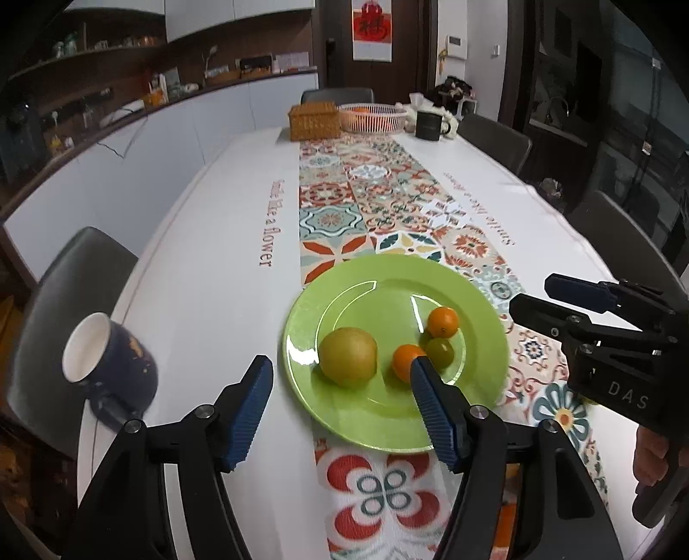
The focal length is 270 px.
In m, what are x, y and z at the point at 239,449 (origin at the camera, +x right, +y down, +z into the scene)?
(-0.033, 0.051, 0.071)

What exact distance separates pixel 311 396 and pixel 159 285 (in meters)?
0.285

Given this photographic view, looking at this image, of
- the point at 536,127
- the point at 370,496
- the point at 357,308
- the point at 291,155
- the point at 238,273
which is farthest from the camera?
the point at 536,127

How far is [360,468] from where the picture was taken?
0.177 metres

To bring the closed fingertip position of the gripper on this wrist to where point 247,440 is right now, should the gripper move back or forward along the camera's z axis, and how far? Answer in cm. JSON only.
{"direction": "back", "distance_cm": 5.1}

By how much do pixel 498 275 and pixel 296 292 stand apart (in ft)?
0.878

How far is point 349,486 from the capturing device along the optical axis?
0.548 feet

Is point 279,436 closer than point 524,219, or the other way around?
point 279,436

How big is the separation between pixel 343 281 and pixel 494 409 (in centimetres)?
20.6

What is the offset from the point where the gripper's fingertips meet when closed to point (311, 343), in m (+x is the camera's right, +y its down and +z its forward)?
(-0.028, 0.011, 0.110)

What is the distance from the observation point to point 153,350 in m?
0.249

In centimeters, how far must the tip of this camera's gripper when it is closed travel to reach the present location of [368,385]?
10.4

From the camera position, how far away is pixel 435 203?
0.440 metres

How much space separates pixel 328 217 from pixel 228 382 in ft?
0.941

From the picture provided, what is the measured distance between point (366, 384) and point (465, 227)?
12.13 inches

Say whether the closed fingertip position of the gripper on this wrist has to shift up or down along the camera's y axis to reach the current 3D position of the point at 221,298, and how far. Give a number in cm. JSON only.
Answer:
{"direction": "up", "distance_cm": 2.8}

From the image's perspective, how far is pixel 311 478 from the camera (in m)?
0.172

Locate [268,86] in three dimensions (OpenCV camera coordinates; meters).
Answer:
(-0.485, -1.364, 1.310)

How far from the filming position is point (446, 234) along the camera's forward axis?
0.375 metres

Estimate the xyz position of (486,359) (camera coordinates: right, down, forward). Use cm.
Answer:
(13.8, 6.3, 22.0)

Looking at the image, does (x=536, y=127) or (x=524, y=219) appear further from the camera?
(x=536, y=127)

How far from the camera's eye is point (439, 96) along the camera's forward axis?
1.619 meters

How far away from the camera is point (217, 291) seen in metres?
0.308

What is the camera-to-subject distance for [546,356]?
0.229m

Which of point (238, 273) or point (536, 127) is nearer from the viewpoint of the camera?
point (238, 273)

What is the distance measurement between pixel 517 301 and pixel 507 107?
198.0 centimetres

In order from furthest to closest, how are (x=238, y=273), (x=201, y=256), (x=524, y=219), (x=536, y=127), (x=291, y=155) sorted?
(x=536, y=127) → (x=291, y=155) → (x=524, y=219) → (x=201, y=256) → (x=238, y=273)
